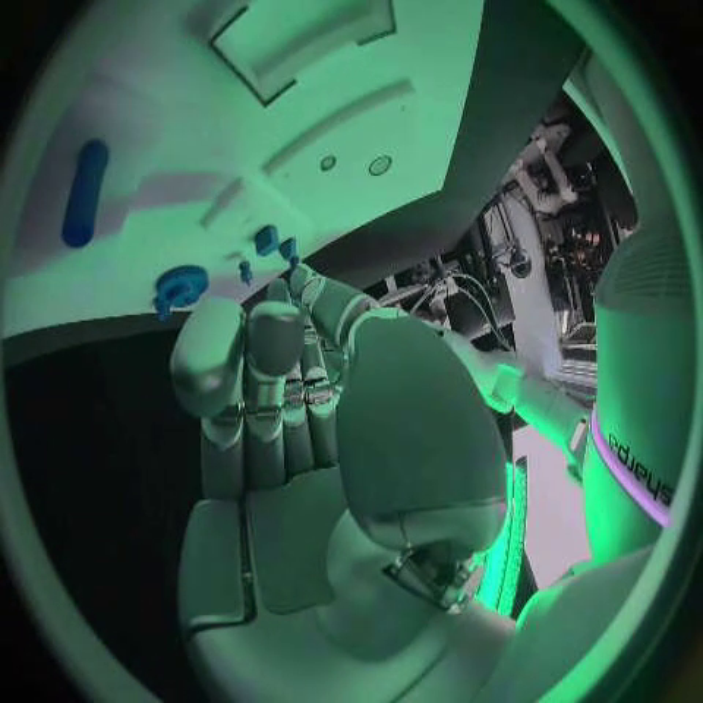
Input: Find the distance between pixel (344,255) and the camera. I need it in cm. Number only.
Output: 34.8
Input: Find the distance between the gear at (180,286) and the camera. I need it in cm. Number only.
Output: 16.6
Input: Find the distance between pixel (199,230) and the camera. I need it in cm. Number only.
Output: 13.0
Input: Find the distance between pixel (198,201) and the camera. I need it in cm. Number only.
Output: 10.5
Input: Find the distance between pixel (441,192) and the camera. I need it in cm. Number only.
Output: 23.2
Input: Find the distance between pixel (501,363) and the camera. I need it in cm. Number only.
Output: 40.1
